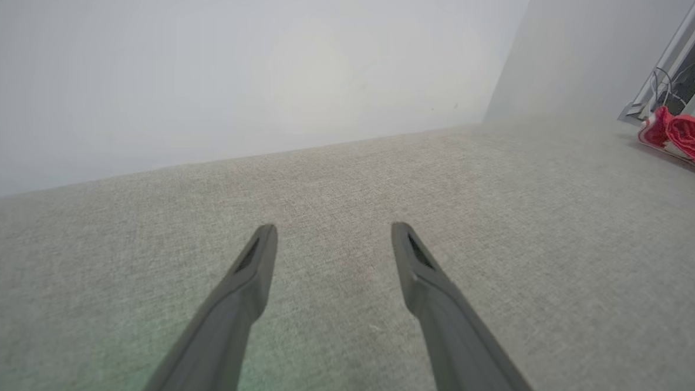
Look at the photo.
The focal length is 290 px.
Can you tell if point [358, 192] is closer to the camera than point [633, 327]?
Answer: no
From where this photo was taken, how far away is point [406, 374], in metres?
Answer: 0.112 m
Estimate the distance between the camera and point [83, 367]. I need it in metres.
Answer: 0.107 m
Point [321, 361] vs point [292, 223], which is nearer the lens?
Answer: point [321, 361]
Point [45, 220] — depth, in metres?
Answer: 0.170 m
